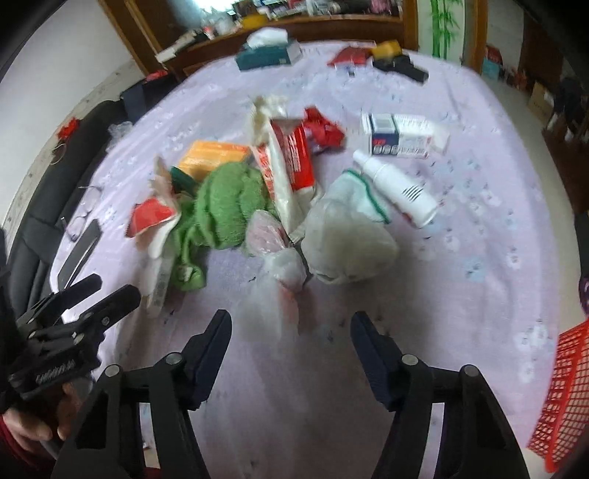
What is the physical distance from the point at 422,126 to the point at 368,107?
116 millimetres

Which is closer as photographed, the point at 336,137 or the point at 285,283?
the point at 285,283

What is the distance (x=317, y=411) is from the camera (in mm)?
134

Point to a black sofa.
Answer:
[37, 220]

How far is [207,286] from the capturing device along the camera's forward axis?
19.8cm

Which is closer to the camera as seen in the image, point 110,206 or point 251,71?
point 110,206

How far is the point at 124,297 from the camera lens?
0.126 m

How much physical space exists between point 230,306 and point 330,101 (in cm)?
31.0

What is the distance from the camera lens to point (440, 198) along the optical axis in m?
0.179

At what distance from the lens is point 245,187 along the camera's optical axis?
165 millimetres

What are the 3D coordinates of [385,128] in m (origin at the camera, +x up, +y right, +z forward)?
(0.125, 0.095, 0.185)

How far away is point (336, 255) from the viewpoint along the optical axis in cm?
13.7

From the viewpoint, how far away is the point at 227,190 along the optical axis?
0.528 ft

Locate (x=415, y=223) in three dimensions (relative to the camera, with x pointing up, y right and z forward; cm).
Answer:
(2.5, 10.3, 16.5)

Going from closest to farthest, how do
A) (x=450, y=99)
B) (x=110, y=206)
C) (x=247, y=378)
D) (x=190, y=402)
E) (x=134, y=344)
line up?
(x=190, y=402)
(x=247, y=378)
(x=134, y=344)
(x=450, y=99)
(x=110, y=206)

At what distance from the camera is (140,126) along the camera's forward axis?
0.436 meters

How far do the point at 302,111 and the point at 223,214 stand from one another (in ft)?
0.727

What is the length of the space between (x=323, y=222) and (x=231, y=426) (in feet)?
0.566

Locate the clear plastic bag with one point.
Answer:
(285,266)

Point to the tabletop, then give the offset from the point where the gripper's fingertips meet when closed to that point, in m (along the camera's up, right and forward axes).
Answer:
(478, 228), offset (0.061, 0.176, 0.027)
